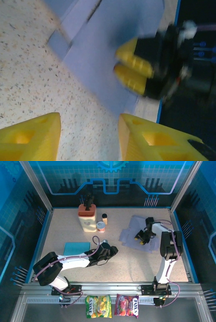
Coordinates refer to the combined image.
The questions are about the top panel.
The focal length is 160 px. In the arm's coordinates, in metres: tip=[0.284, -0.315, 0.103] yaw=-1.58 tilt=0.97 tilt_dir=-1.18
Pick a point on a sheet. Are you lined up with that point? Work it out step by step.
Sheet: at (120, 18)
Where the gripper would land if lowered vertically: (11, 91)
Offset right in the image ≈ 0.199 m
Offset up in the image ≈ 0.085 m
Image right, in the arm's axes = (cos(yaw), sin(yaw)) = (cos(-1.58), sin(-1.58)) = (-0.009, -1.000)
Image up, in the arm's axes = (-sin(yaw), cos(yaw)) = (1.000, -0.009)
Move = offset right × image right + offset up × image up = 0.199 × (-0.009, -1.000) + 0.085 × (1.000, -0.009) = (0.083, -0.200) m
Goal = tip + move = (0.284, -0.315) + (0.083, -0.200) = (0.367, -0.515) m
Length of the move = √(0.083² + (-0.200)²) = 0.217 m
Lined up (within 0.02 m)? 0.217 ≥ 0.02, so no
